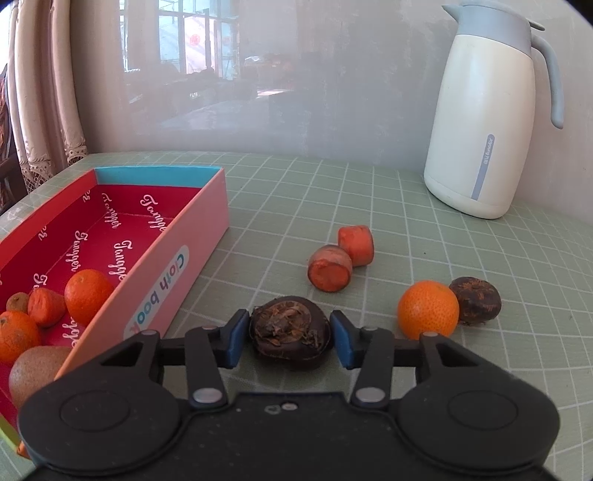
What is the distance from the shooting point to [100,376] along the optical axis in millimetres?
54

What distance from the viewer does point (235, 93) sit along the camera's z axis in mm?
395

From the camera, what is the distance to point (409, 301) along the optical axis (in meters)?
0.148

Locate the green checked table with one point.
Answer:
[297, 192]

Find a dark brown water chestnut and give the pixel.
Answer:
(289,329)

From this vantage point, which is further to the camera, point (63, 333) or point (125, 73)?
point (125, 73)

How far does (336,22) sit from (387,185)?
0.254m

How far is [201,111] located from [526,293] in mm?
531

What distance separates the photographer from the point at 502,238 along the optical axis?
243 millimetres

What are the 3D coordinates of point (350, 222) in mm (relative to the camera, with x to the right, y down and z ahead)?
(58, -28, 260)

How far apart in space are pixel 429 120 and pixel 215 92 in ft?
1.138

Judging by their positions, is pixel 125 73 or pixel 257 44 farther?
pixel 125 73

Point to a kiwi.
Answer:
[35, 370]

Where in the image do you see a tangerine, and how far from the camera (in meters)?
[428, 309], 0.139 meters

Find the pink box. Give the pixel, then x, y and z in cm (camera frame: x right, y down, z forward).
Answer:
[174,259], at (-7.1, 0.5, 16.0)

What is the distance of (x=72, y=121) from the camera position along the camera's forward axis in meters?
0.443

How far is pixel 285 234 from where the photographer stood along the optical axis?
24.5 cm

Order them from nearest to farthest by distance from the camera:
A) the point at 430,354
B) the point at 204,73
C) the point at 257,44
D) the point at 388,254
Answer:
1. the point at 430,354
2. the point at 388,254
3. the point at 257,44
4. the point at 204,73

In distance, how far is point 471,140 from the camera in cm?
23.1

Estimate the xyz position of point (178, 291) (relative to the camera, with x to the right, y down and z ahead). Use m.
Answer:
(-0.074, 0.027, 0.171)

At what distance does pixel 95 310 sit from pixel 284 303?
4.78 inches

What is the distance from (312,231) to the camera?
9.75 inches
